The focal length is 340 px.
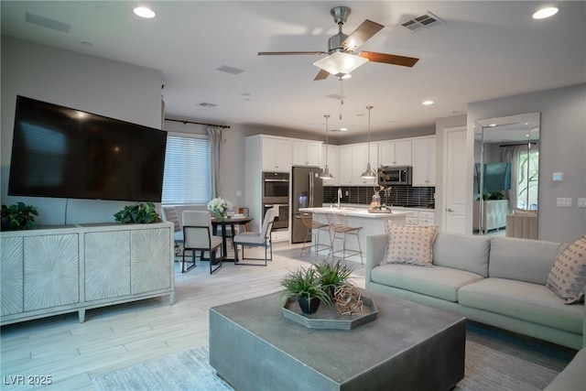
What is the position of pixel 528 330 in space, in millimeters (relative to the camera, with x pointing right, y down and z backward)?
(1804, 1030, -2613)

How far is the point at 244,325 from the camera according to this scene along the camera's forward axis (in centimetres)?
210

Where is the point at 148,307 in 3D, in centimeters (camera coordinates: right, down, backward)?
(-158, 123, -375)

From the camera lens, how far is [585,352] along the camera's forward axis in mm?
1858

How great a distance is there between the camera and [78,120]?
330 cm

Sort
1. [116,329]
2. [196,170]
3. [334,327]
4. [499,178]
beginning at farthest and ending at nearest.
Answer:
[196,170] > [499,178] > [116,329] > [334,327]

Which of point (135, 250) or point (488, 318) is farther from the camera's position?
point (135, 250)

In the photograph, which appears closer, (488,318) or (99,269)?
(488,318)

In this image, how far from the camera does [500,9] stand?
2.68 metres

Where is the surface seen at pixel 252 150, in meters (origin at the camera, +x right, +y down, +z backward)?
(-0.92, -1.01, -7.69)

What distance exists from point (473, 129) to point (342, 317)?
15.5ft

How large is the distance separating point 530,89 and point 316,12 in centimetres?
383

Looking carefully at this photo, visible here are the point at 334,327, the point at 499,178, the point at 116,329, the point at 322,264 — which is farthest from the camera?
the point at 499,178

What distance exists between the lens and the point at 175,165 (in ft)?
22.7

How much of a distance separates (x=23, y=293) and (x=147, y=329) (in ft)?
3.55

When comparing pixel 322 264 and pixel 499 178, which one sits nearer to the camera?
pixel 322 264

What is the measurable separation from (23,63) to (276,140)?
16.1ft

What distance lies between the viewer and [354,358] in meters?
1.72

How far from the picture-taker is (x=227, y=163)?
25.0ft

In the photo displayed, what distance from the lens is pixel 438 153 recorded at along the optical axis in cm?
698

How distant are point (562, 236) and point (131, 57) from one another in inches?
235

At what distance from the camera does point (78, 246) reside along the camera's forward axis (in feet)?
10.5

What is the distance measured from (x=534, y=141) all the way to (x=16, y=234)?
6317 mm
